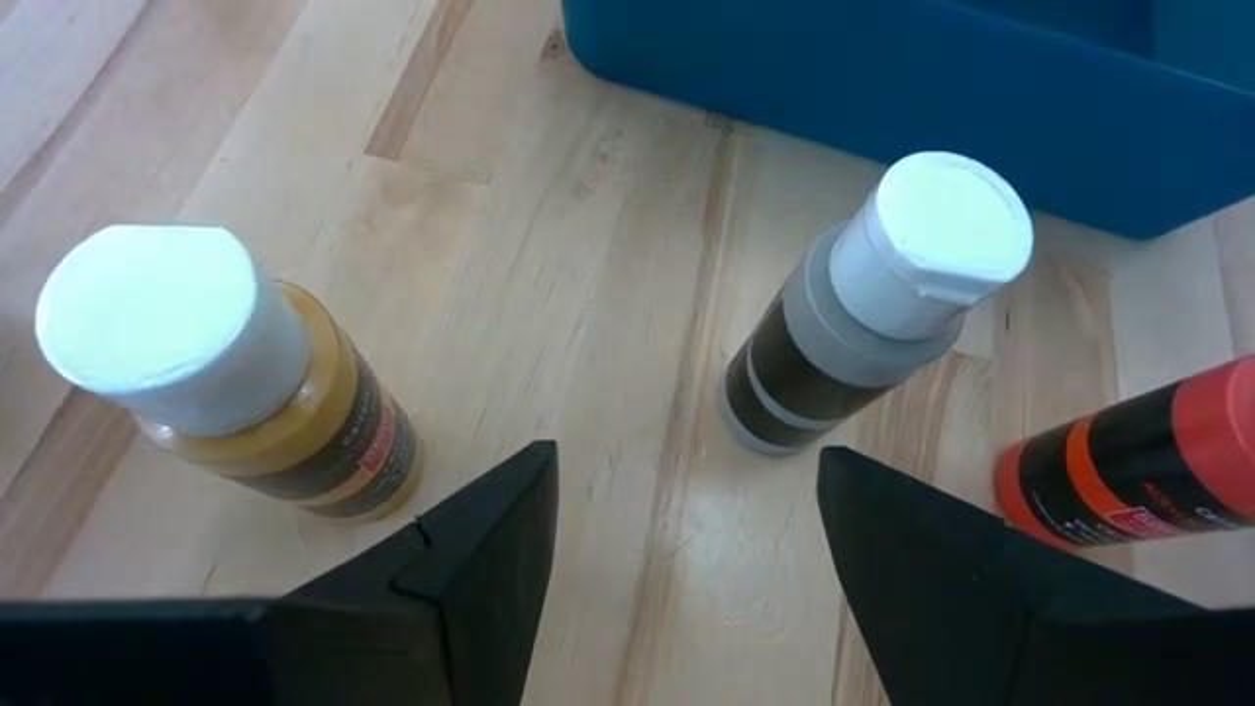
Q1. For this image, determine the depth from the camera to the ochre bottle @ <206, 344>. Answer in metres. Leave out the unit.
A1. 0.08

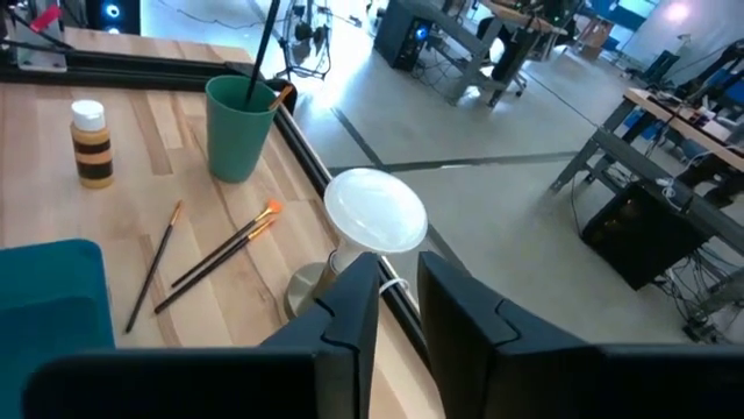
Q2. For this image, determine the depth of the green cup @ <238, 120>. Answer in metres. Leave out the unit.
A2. 0.44

